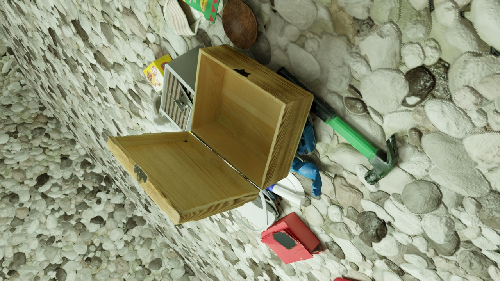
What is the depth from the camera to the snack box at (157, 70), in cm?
114.5
